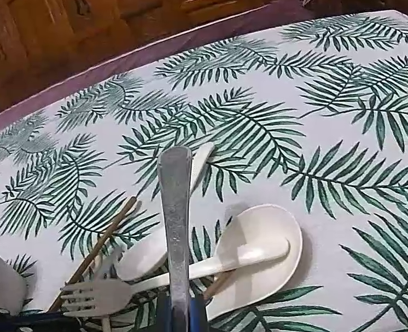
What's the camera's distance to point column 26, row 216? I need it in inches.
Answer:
That's 13.7 in.
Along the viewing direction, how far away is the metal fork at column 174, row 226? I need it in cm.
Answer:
Somewhere near 13.6 cm.
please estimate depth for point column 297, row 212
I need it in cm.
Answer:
Close to 22.4 cm.
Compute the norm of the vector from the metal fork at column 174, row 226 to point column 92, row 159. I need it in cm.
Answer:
Around 28.2 cm, point to point.
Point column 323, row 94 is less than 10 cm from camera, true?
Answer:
no
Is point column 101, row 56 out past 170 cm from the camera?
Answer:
no
